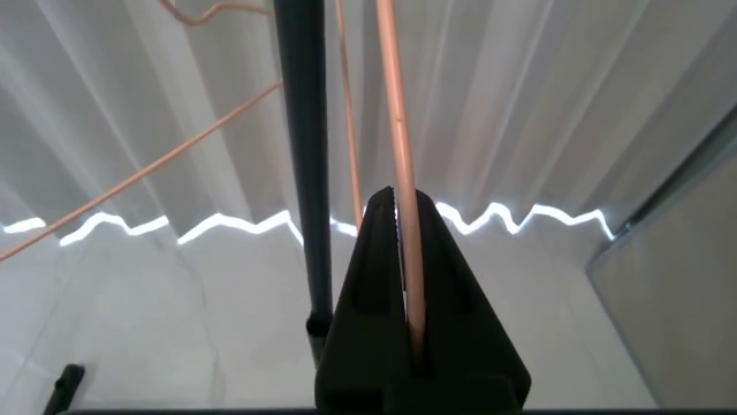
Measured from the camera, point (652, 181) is 43.0 in away.
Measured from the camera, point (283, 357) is 41.1 in away.
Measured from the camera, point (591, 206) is 50.1 in away.
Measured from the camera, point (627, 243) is 44.2 in away.
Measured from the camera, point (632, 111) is 36.1 in away.
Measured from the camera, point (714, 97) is 34.2 in away.
